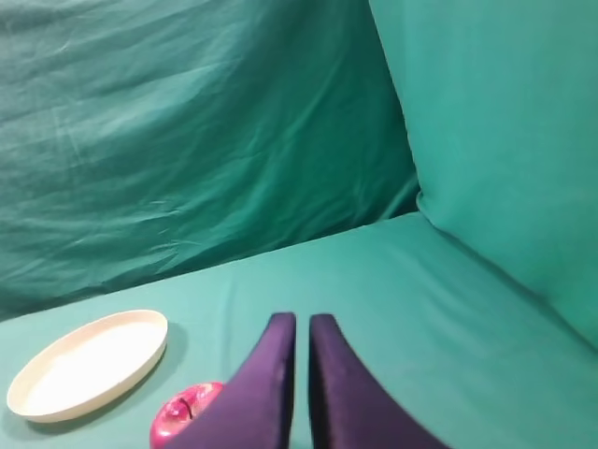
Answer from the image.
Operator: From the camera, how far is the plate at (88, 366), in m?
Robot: 0.569 m.
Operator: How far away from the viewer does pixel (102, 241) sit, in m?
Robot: 0.791 m.
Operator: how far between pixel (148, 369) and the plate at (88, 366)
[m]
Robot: 0.106 m.
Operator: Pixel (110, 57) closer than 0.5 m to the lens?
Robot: Nope.
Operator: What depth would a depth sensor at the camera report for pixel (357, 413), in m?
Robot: 0.074 m.
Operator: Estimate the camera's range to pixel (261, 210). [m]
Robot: 0.786 m.
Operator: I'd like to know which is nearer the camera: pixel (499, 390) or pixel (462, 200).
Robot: Pixel (499, 390).
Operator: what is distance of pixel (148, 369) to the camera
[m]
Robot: 0.515 m.
